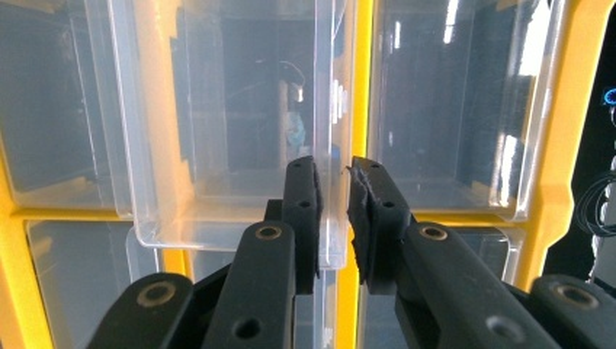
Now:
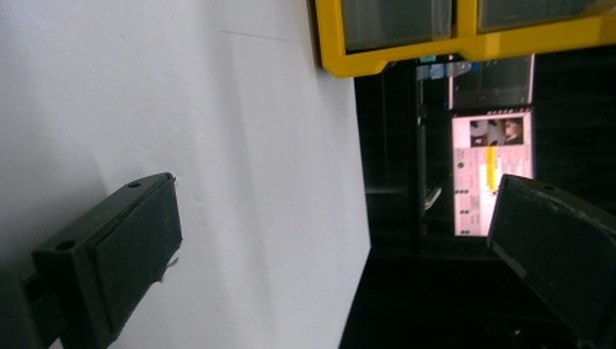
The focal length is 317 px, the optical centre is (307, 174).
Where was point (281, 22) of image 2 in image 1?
out of view
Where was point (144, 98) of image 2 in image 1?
out of view
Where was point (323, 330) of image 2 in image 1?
out of view
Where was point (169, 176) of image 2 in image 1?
on the gripper
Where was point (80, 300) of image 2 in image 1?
on the gripper
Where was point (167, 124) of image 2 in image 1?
out of view
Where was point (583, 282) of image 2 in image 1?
on the gripper
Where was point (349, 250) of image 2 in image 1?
out of view
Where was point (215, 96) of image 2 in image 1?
out of view
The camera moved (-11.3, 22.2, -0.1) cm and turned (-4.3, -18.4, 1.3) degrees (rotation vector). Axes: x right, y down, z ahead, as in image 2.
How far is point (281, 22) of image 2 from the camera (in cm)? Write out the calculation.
Same point in image 1: out of view, so can't triangulate
Depth by eye ≈ 20.7 cm
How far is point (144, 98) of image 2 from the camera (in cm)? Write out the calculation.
Same point in image 1: out of view, so can't triangulate
Depth by eye ≈ 10.6 cm
